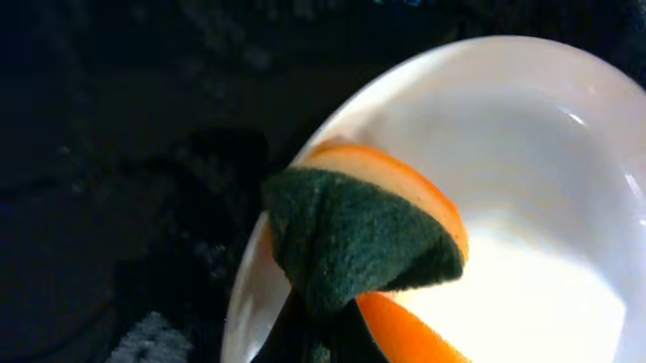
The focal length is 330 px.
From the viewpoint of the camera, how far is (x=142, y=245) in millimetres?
95

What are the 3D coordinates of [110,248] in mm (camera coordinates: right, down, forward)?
(-61, 19, 93)

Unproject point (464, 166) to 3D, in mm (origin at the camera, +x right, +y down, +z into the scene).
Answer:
(51, -6, 119)

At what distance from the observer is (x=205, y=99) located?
9.9cm

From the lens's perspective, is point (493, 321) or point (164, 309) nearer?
point (164, 309)

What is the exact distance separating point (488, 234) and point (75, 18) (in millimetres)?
149

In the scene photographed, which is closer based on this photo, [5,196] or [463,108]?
[5,196]

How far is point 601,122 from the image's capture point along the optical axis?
12.9 cm

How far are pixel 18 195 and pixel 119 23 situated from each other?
0.054 m

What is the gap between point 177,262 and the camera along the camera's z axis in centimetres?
9.8

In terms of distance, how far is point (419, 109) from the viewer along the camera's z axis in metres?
0.111

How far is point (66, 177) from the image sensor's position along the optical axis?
0.089 m

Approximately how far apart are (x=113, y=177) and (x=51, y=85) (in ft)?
0.094

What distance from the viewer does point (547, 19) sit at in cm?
13.7

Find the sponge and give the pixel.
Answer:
[358,237]

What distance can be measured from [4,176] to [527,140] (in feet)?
0.550

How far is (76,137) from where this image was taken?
0.089 meters
